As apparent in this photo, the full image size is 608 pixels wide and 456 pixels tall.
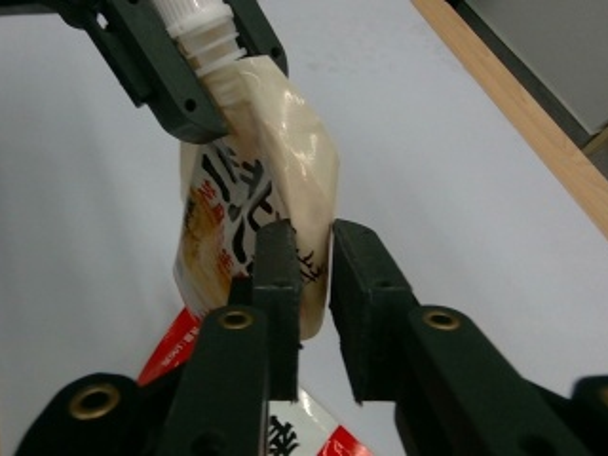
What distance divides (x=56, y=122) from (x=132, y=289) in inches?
6.71

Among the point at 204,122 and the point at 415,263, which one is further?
the point at 415,263

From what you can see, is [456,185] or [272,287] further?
[456,185]

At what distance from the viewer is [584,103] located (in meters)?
1.356

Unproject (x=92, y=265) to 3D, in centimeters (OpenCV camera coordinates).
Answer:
(-15.0, 2.6, 28.1)

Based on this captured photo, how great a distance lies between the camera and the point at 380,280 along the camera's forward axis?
79 millimetres

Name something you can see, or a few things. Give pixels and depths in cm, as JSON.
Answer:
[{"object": "spouted pouch", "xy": [255, 208], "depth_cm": 11.3}]

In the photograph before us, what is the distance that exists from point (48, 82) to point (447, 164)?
37.6 centimetres

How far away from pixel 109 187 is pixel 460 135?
0.335 m

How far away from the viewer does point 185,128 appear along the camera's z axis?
0.109m

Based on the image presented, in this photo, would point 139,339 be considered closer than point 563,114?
Yes

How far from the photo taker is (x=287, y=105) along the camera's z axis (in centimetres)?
10.5

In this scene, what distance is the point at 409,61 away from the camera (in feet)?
1.543

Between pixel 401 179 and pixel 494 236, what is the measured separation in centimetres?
9.3

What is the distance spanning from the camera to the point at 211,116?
108 mm

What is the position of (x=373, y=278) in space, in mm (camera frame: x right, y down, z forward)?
(13, 10, 79)

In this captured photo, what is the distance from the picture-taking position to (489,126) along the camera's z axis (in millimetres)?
441

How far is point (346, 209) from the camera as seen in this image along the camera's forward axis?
351 mm
